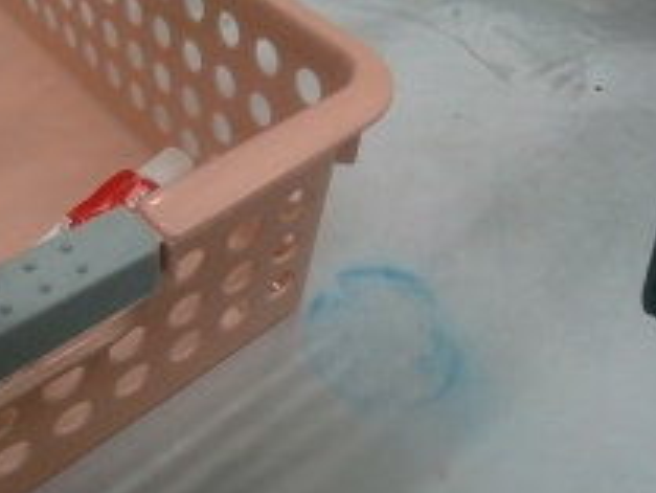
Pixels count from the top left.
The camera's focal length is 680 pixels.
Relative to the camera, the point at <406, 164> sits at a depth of 9.9 in.
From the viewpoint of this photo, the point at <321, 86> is 6.1 in away.
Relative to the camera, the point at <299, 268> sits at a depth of 7.1 in.
